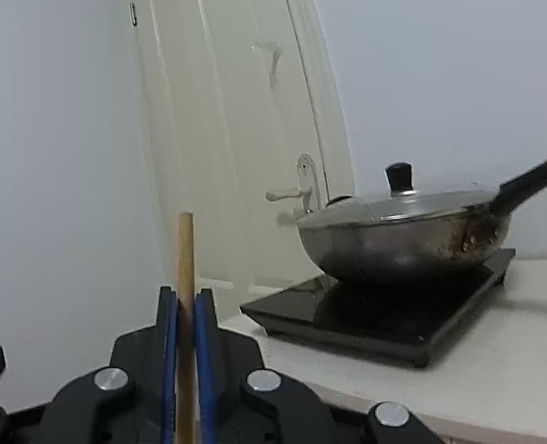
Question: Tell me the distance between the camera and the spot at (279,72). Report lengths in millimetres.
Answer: 1015

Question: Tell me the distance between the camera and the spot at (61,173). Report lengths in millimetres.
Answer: 1406

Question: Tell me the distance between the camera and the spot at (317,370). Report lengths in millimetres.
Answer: 419

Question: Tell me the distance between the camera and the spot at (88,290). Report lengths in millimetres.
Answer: 1465

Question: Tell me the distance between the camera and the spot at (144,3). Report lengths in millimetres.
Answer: 1439

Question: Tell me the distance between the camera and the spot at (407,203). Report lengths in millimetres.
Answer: 510

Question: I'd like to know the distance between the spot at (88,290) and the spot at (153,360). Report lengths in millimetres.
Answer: 1549

